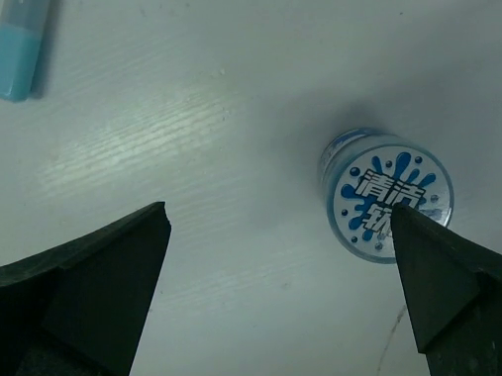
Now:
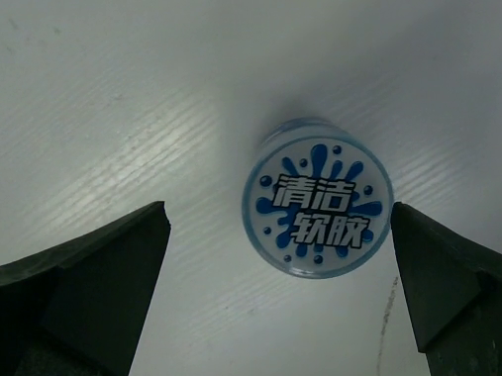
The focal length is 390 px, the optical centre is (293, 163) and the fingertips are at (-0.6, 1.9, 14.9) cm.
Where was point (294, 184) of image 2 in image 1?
[377, 179]
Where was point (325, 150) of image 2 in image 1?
[408, 158]
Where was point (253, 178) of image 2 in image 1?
[345, 167]
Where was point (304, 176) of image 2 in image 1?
[386, 175]
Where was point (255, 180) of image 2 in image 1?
[347, 169]
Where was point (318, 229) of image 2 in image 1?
[385, 220]
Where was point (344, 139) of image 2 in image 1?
[425, 152]
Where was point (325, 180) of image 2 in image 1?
[402, 182]
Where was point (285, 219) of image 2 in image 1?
[361, 206]
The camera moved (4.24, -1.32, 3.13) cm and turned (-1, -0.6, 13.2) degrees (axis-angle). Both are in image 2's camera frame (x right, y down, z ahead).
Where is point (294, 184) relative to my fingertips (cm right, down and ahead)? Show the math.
Match in image 1: (377, 179)
Lens distortion: small
Without the rotation = (377, 179) rotated by (1, 0.6, -13.2) degrees = (382, 152)
Disparity in x = 382 - 294 = 88 px
Pixels from centre = 382 - 293 = 89 px
Depth = (focal length × move right - pixels from centre × move ahead) / disparity = (390 × 4.24 - 89 × 3.13) / 88 = (1653.6 - 278.57) / 88 = 1375.03 / 88 = 15.6 cm
Right of the camera = (x - centre x) × depth / focal length = (294 - 293) × 15.6 / 390 = 0.0 cm
Down from the camera = (y - centre y) × depth / focal length = (184 - 163) × 15.6 / 390 = 0.8 cm
From the fingertips = (right, down, depth) - fingertips = (0.0, 0.8, 15.6) - (-0.6, 1.9, 14.9) = (0.6, -1.1, 0.7) cm
Between the fingers? maybe
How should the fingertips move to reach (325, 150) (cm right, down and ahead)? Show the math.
Match in image 1: (408, 158)
Lens distortion: small
Without the rotation = (408, 158) rotated by (1, 0.6, -13.2) degrees = (408, 125)
Disparity in x = 408 - 325 = 83 px
Pixels from centre = 408 - 293 = 115 px
Depth = (focal length × move right - pixels from centre × move ahead) / disparity = (390 × 4.24 - 115 × 3.13) / 83 = (1653.6 - 359.95) / 83 = 1293.65 / 83 = 15.6 cm
Right of the camera = (x - centre x) × depth / focal length = (325 - 293) × 15.6 / 390 = 1.3 cm
Down from the camera = (y - centre y) × depth / focal length = (150 - 163) × 15.6 / 390 = -0.5 cm
From the fingertips = (right, down, depth) - fingertips = (1.3, -0.5, 15.6) - (-0.6, 1.9, 14.9) = (1.9, -2.4, 0.7) cm
Between the fingers? no
